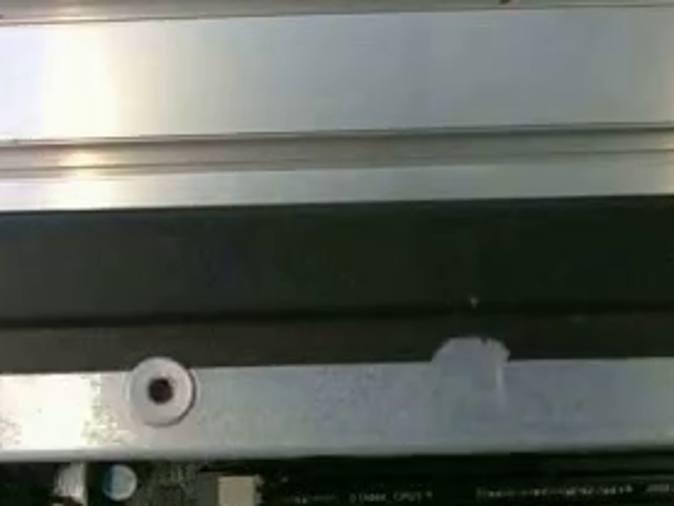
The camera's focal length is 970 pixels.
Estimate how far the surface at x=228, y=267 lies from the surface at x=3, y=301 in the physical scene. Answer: 1.7 cm
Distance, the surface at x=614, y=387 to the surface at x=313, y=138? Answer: 18.6 cm
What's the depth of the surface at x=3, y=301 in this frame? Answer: 7.1 cm
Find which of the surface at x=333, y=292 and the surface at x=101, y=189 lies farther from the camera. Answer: The surface at x=101, y=189
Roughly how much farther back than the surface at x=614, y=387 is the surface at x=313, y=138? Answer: 18.0 cm
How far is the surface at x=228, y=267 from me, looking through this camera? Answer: 7.1 cm
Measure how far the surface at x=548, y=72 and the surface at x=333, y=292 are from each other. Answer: 19.7 cm
